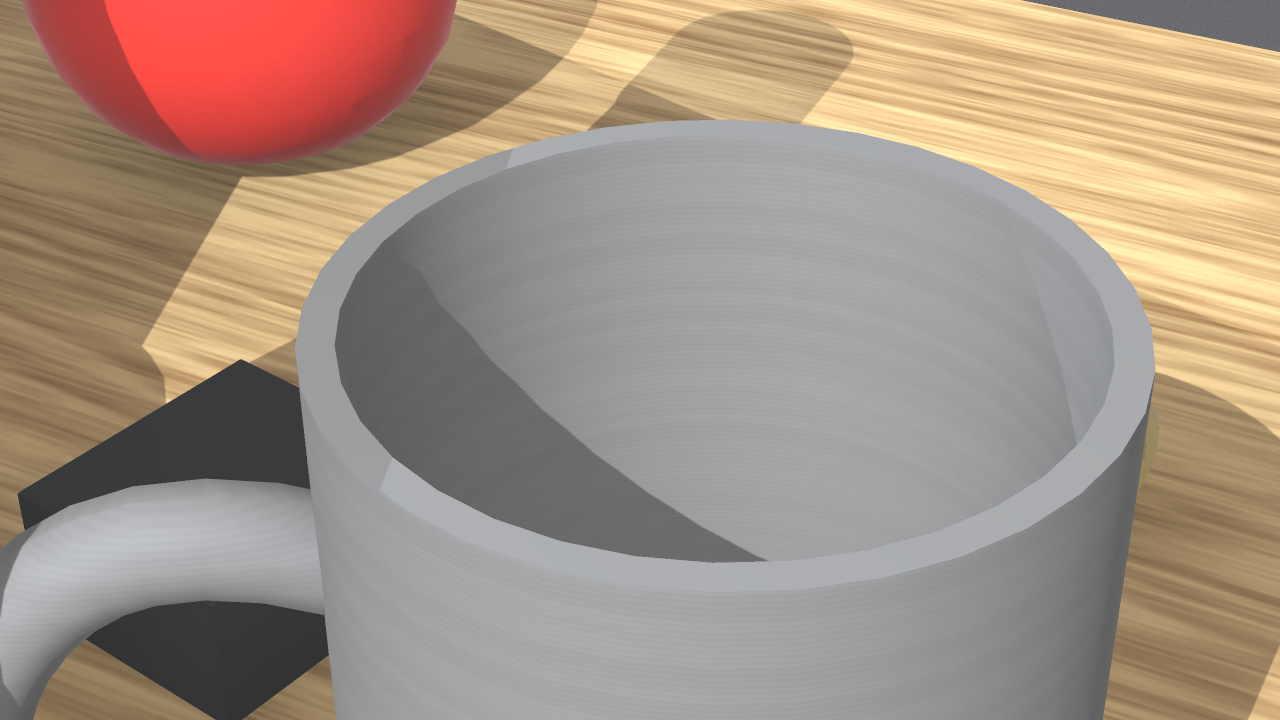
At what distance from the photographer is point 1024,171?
1.314 feet

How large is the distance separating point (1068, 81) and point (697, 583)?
1.000 ft

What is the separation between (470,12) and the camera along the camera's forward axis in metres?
0.458

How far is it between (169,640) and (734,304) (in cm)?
10.9

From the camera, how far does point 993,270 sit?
19.0 centimetres

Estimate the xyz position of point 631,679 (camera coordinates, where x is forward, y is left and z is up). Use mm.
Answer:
(149, 1, -22)

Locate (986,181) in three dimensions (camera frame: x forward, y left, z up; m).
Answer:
(0.189, -0.030, 0.015)

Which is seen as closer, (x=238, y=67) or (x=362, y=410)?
(x=362, y=410)

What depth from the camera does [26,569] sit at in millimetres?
173

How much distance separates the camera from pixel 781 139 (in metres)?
0.195

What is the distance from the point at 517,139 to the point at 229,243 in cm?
6.1

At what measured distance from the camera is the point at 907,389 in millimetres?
204

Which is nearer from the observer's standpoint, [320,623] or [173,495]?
[173,495]

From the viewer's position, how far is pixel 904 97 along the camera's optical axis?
16.73 inches

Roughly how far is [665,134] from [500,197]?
0.053 ft

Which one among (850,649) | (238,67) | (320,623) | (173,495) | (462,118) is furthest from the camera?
(462,118)

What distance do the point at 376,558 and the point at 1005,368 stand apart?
6.3 centimetres

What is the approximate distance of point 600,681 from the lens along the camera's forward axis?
15.0 centimetres

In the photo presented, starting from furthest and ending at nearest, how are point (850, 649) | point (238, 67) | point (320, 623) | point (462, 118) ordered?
point (462, 118) > point (238, 67) > point (320, 623) > point (850, 649)

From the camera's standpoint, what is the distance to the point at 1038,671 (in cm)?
15.9

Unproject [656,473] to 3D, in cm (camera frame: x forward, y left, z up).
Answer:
(21.6, -0.2, -1.1)

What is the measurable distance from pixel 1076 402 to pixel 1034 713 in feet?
0.101

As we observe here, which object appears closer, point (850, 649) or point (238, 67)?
point (850, 649)
